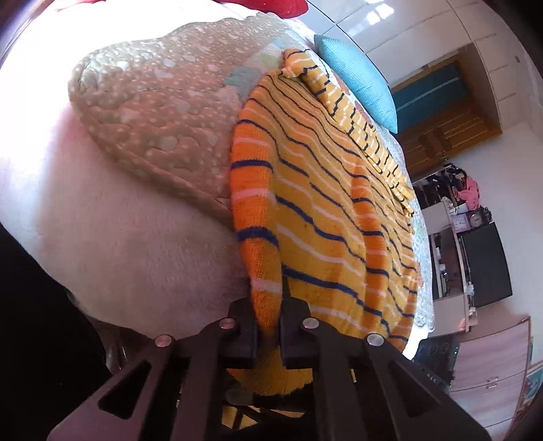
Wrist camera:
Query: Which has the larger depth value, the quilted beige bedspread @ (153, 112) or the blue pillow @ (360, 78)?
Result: That's the blue pillow.
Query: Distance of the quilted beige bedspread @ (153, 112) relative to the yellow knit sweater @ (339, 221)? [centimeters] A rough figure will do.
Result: Roughly 17 cm.
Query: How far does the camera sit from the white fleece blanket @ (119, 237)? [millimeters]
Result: 78 mm.
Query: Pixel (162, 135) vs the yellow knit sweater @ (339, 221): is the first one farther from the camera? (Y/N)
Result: N
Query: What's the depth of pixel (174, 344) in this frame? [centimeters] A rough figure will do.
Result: I'd estimate 6 cm.
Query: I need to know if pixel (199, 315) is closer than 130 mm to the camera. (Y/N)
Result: Y
